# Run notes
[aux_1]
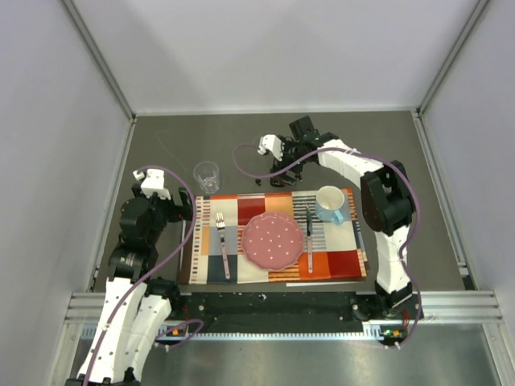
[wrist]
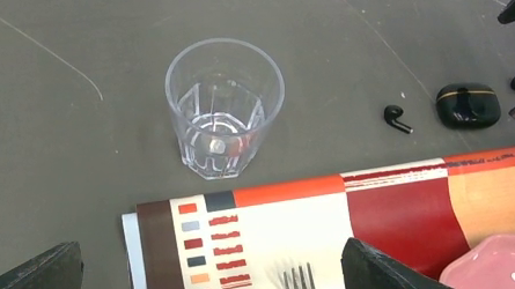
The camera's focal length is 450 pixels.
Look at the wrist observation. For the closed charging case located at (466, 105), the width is 5.5 centimetres.
